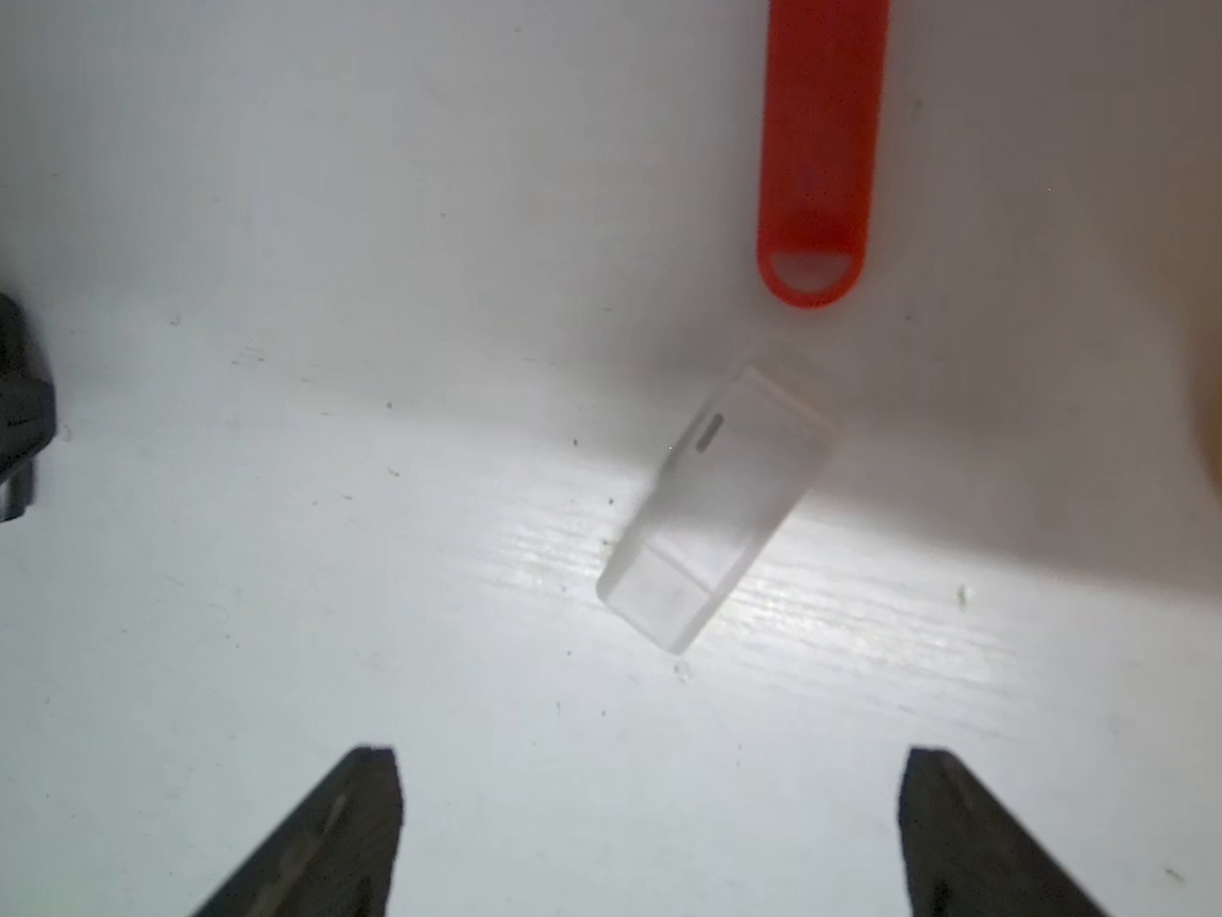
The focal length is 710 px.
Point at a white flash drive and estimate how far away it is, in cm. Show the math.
Position in the image: (713, 512)
Edges: (626, 621), (814, 369)
Apparent span = √((814 − 626)² + (621 − 369)²) = 314 px
Real span ≈ 5.8 cm
Depth = focal length × real span / apparent span = 710 × 5.8 / 314 = 13.1 cm
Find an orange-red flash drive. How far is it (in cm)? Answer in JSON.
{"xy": [820, 59], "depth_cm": 10.4}
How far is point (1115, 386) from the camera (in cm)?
10.9
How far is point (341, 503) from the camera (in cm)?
14.6
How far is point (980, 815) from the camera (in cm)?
7.9
